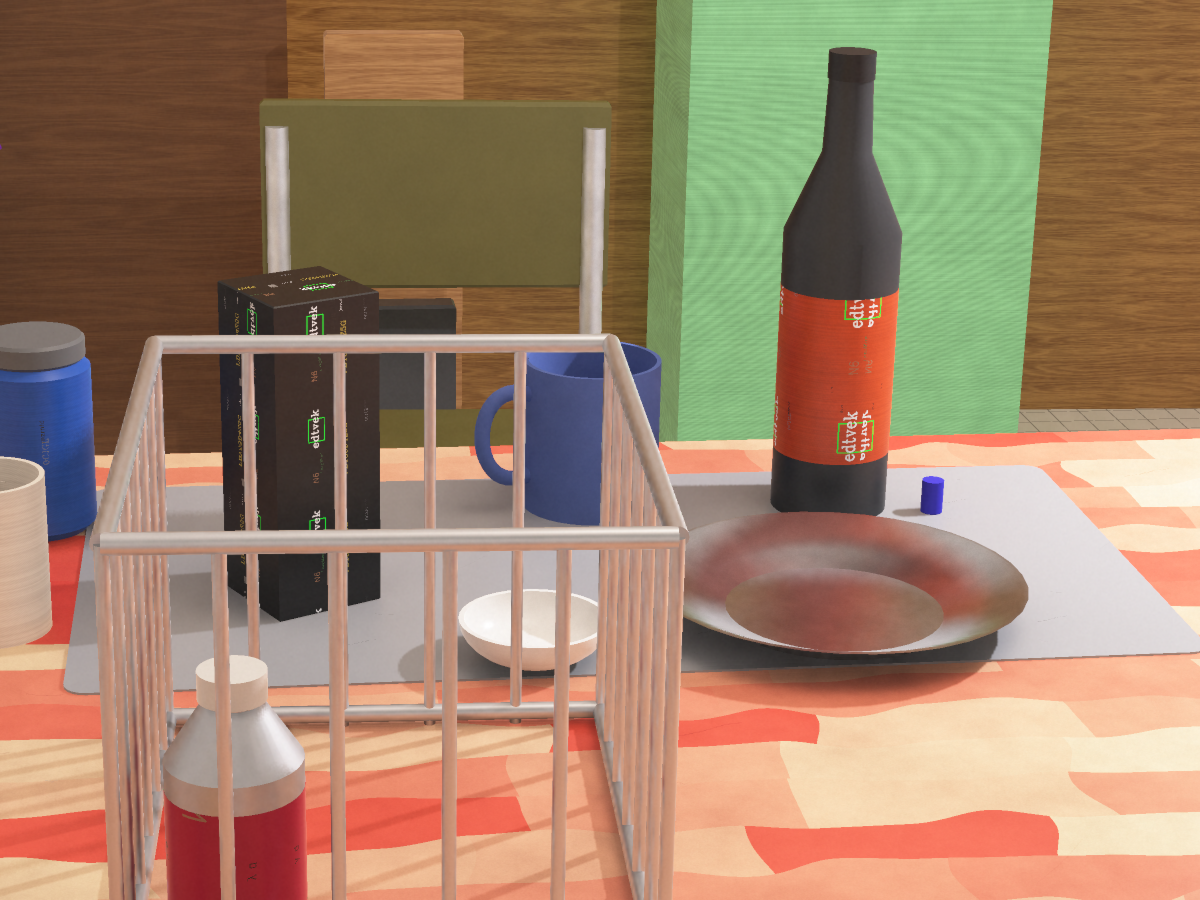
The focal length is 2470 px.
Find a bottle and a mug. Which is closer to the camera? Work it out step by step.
Bottle: at (838, 314), depth ≈ 155.9 cm
Mug: at (23, 554), depth ≈ 137.6 cm
Comparison: 137.6 < 155.9
Closer: mug
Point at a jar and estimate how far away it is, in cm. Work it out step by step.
Location: (51, 417)
Opposite edges: (41, 322), (51, 540)
Size in pixels = √((51 - 41)² + (540 - 322)²) = 218 px
Real size ≈ 13.6 cm
Depth = focal length · real size / size in pixels = 2470 · 13.6 / 218 = 154.1 cm
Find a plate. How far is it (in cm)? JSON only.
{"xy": [846, 584], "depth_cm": 149.2}
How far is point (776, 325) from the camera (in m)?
4.08
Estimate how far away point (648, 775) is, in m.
1.07
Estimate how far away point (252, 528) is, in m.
1.26
